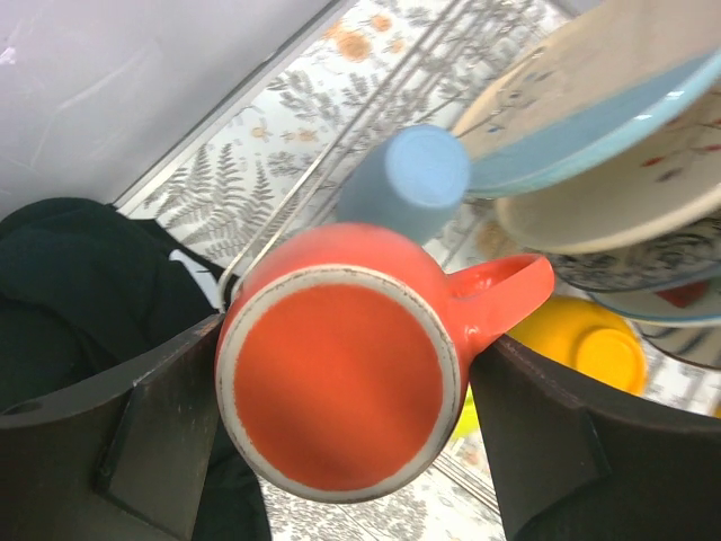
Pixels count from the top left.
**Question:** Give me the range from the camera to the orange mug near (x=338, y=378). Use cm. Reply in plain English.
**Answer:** The distance from the camera to the orange mug near (x=338, y=378) is 10.6 cm.

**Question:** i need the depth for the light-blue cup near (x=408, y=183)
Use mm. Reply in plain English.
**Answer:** Looking through the camera, the light-blue cup near (x=408, y=183) is about 247 mm away.

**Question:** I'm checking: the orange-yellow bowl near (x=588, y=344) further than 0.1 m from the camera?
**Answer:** Yes.

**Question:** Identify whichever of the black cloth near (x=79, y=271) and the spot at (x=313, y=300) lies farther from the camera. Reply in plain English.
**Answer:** When the black cloth near (x=79, y=271) and the spot at (x=313, y=300) are compared by camera distance, the farther is the black cloth near (x=79, y=271).

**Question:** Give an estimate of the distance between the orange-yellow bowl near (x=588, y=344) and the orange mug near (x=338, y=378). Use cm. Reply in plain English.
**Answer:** Going straight from the orange-yellow bowl near (x=588, y=344) to the orange mug near (x=338, y=378) covers 25.7 cm.

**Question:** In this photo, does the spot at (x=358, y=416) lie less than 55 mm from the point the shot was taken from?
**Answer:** No.

